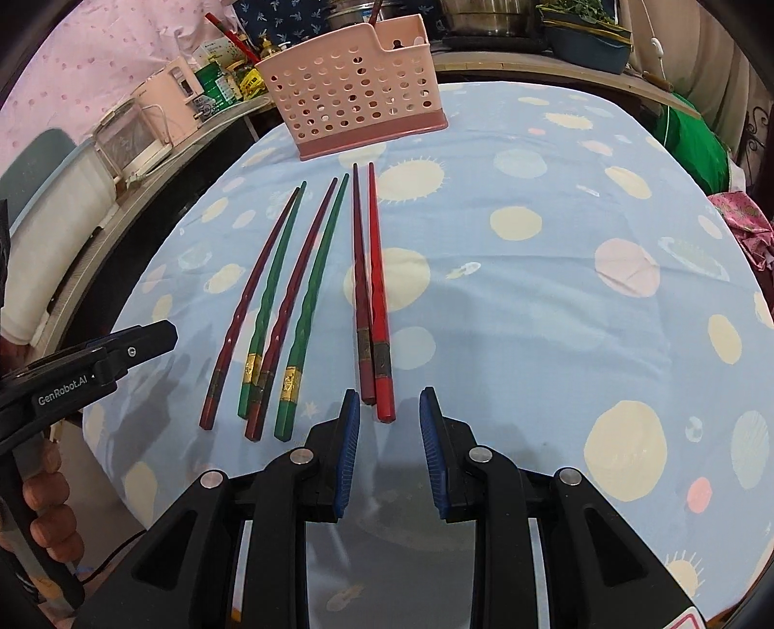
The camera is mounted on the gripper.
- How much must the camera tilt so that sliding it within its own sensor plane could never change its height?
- 37 deg
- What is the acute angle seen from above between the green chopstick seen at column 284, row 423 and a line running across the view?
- 80 deg
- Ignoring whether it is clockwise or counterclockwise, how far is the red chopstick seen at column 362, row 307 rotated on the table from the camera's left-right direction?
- 87 deg
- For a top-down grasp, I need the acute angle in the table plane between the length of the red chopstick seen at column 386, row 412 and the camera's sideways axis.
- 88 deg
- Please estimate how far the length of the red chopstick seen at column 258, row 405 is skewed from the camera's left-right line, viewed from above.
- 73 deg
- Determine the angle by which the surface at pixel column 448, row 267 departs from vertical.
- 90 deg
